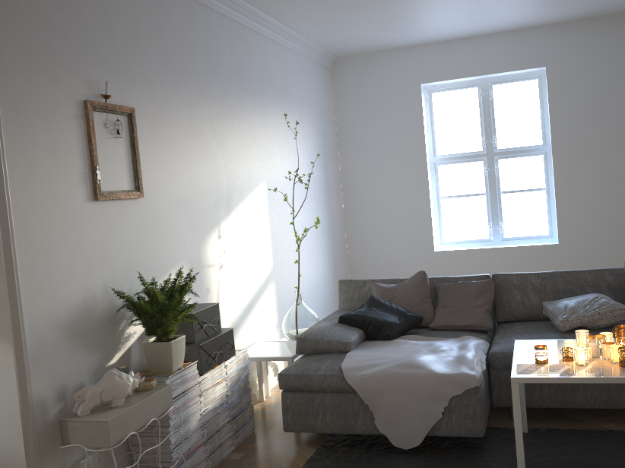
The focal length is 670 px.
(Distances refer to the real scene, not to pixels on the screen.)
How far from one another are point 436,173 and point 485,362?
3.70m

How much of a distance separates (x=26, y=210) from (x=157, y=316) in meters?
0.76

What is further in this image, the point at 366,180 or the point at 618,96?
the point at 366,180

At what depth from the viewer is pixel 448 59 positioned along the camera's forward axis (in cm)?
674

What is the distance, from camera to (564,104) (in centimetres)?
643

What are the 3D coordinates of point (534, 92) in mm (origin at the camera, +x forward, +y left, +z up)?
(6746, -2219, 1420)

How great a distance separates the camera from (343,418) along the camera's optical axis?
3.59m

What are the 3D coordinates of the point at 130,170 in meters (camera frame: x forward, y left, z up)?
(3.44, 0.93, 0.32)

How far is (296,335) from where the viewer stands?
4.72 metres

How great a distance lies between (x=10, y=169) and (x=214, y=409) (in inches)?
65.3

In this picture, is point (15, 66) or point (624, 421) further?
point (624, 421)

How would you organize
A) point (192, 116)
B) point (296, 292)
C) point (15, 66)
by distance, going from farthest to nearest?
point (296, 292) > point (192, 116) > point (15, 66)

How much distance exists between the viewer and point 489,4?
17.9ft

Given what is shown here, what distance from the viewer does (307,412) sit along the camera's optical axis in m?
3.65

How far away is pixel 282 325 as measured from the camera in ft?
15.8

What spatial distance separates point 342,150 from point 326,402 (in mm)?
3965

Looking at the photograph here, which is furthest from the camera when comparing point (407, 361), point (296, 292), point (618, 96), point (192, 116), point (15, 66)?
point (618, 96)

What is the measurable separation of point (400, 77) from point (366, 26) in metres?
1.16

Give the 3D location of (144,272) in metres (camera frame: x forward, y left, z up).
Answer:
(3.51, 0.87, -0.20)

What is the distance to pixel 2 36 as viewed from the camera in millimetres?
2660

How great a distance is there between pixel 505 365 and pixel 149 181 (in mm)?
2198

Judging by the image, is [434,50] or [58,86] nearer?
[58,86]

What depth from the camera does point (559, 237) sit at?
6553 millimetres
